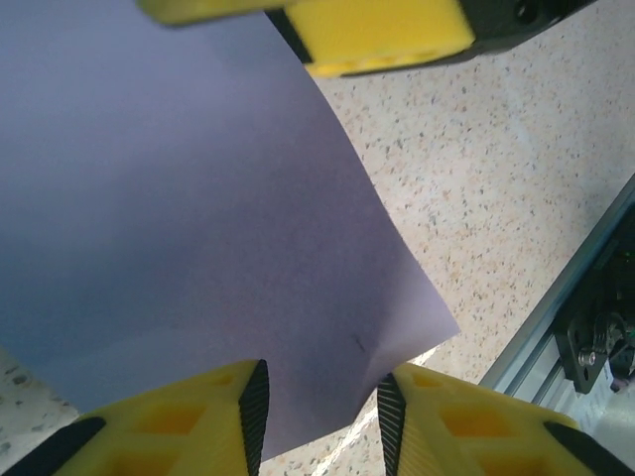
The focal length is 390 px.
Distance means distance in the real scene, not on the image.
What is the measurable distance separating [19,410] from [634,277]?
1.254 feet

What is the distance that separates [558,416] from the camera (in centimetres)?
6.4

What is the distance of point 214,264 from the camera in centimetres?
12.9

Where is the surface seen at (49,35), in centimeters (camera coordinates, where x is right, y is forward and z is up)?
(-7.3, 10.5, 5.5)

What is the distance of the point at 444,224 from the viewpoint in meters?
0.204

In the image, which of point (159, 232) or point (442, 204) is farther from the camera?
point (442, 204)

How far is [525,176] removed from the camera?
0.253 m

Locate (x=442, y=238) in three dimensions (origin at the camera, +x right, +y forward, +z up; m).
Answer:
(0.066, 0.203, -0.001)

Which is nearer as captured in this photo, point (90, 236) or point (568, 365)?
point (90, 236)

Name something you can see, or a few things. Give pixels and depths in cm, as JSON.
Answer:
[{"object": "sheet", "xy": [179, 198], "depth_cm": 12.3}]

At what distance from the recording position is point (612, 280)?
307 millimetres

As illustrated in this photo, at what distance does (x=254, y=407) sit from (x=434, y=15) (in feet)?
0.316

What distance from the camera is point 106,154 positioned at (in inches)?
4.43

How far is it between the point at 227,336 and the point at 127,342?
0.031 m

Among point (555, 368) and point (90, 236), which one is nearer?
point (90, 236)

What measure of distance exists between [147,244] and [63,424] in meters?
0.055

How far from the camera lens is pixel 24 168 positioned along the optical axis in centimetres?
10.2

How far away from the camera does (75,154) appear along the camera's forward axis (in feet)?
0.356
